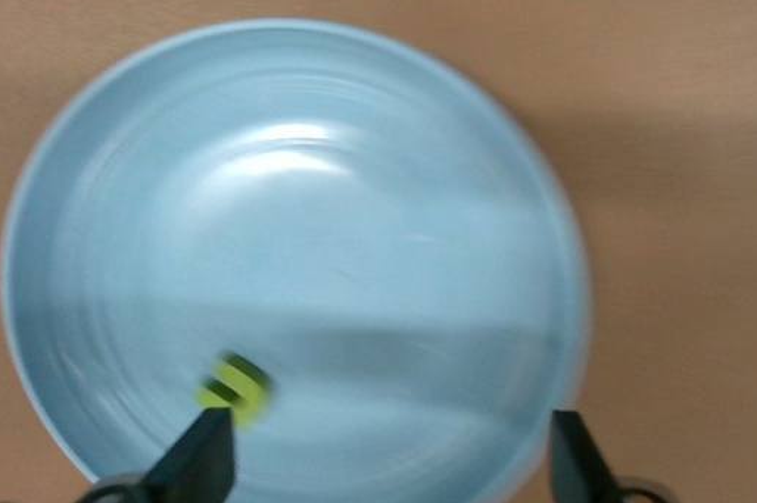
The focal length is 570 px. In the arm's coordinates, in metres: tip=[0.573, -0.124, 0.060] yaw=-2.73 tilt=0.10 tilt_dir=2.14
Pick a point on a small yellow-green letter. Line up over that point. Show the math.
Small yellow-green letter: at (233, 390)
Going straight down, the gripper lands at: (398, 360)
Gap right in the image ≈ -0.065 m
Gap up in the image ≈ -0.011 m
Image right, in the arm's axes = (cos(yaw), sin(yaw)) = (cos(-2.73), sin(-2.73)) = (-0.916, -0.400)
Image up, in the arm's axes = (-sin(yaw), cos(yaw)) = (0.400, -0.916)
Move = gap right × image right + gap up × image up = -0.065 × (-0.916, -0.400) + (-0.011) × (0.400, -0.916) = (0.055, 0.036) m
New position = tip + move = (0.573, -0.124) + (0.055, 0.036) = (0.628, -0.088) m
Length of the move = √(0.055² + 0.036²) = 0.066 m
Lined up to begin with (within 0.02 m)? 0.066 ≥ 0.02, so no
